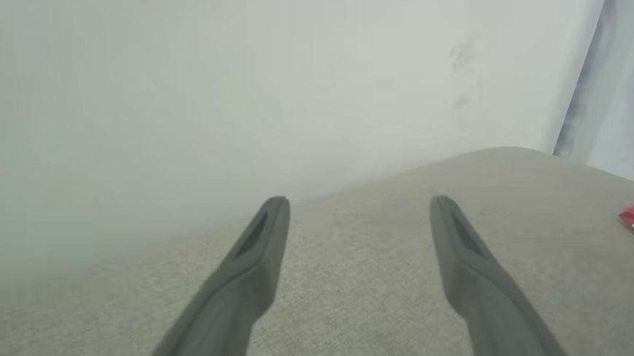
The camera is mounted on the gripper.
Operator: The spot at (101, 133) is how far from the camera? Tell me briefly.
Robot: Somewhere near 40.1 cm.
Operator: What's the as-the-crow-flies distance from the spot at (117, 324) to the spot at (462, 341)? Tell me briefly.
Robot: roughly 19.4 cm
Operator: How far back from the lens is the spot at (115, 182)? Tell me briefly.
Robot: 42.5 cm or so.
